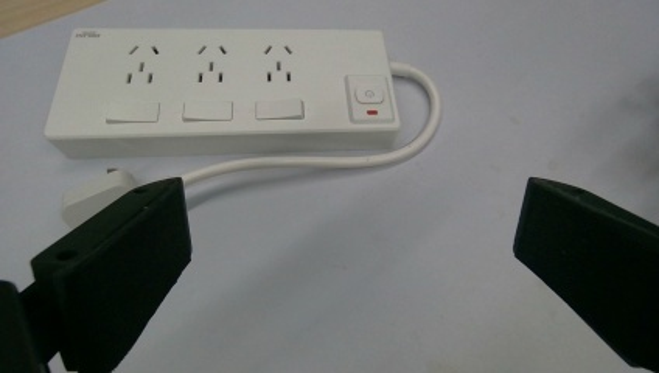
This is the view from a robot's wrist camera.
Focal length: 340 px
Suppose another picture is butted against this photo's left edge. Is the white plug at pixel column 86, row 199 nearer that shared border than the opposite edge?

yes

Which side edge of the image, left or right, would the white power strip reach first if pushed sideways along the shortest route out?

left

